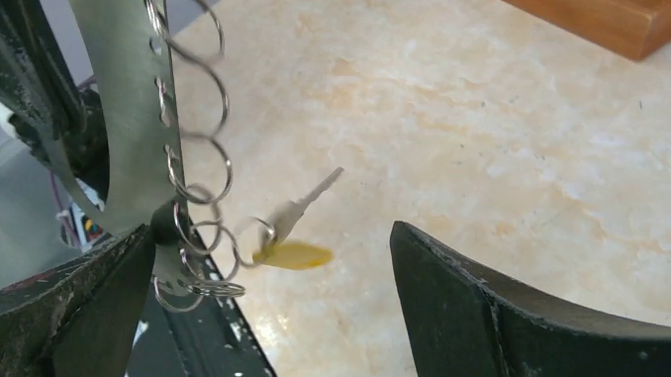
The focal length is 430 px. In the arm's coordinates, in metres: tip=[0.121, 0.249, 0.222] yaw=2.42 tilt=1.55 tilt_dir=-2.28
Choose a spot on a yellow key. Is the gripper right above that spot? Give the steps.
Yellow key: pixel (288, 254)
Where the gripper would land: (392, 376)
Error right in the image ≈ -0.076 m
Error up in the image ≈ 0.109 m
Image right, in the arm's axes = (cos(yaw), sin(yaw)) = (cos(2.42), sin(2.42)) = (-0.751, 0.661)
Image up, in the arm's axes = (-sin(yaw), cos(yaw)) = (-0.661, -0.751)
Move = error right × image right + error up × image up = -0.076 × (-0.751, 0.661) + 0.109 × (-0.661, -0.751) = (-0.015, -0.132) m
New position = tip + move = (0.121, 0.249) + (-0.015, -0.132) = (0.106, 0.117) m
Distance to move = √((-0.015)² + (-0.132)²) = 0.133 m
Lined up (within 0.02 m)? 0.133 ≥ 0.02, so no
